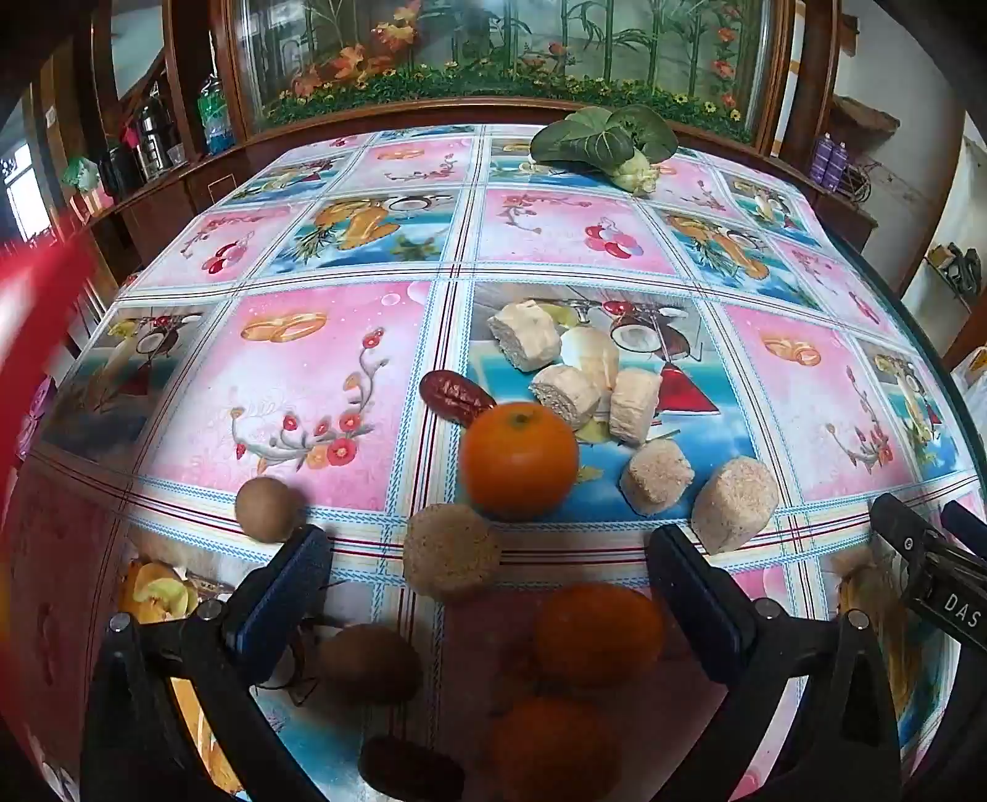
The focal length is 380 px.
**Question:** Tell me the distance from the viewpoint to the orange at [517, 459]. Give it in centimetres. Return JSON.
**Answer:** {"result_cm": 10.0}

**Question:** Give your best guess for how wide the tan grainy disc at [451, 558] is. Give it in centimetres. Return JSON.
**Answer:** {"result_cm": 2.6}

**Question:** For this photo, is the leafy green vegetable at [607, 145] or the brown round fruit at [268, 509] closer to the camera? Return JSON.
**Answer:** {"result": "brown round fruit"}

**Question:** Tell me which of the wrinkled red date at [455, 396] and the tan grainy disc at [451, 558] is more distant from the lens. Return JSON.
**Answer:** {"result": "wrinkled red date"}

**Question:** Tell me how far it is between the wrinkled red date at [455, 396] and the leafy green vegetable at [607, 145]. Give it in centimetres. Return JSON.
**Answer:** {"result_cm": 30.1}

